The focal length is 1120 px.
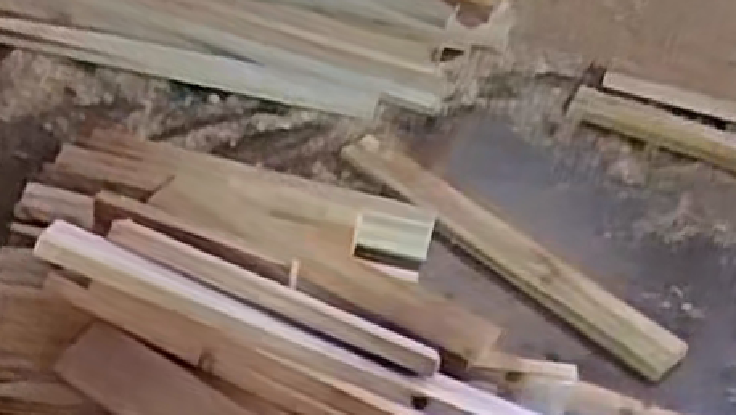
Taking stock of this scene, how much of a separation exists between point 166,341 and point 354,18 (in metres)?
0.583

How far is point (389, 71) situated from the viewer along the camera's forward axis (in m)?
1.211

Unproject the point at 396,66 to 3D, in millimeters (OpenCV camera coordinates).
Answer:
(31, -153, 1216)

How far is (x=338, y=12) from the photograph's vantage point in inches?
49.63

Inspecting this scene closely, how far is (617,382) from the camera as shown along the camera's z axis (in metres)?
0.928

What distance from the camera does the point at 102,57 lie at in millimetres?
1212

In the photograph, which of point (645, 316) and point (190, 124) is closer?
point (645, 316)

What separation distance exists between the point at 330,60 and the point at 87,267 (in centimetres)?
51.7

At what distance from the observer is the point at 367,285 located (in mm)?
889

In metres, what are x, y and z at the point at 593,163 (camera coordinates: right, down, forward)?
(0.232, -0.045, 1.150)

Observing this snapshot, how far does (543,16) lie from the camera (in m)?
1.291

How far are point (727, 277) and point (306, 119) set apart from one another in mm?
447

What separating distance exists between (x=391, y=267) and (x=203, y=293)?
0.679ft

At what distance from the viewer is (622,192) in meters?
1.126

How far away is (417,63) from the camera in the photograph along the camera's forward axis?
1216mm

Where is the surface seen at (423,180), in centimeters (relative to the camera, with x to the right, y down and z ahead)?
(5.4, -2.6, 109.6)

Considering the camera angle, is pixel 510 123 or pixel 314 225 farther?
pixel 510 123

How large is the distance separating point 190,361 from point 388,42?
0.567 metres

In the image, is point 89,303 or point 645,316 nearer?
point 89,303

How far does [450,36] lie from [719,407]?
511 millimetres

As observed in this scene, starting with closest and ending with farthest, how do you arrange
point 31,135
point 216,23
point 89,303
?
point 89,303 < point 31,135 < point 216,23

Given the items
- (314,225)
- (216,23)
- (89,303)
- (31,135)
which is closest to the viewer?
(89,303)

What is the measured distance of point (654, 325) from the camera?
977 mm
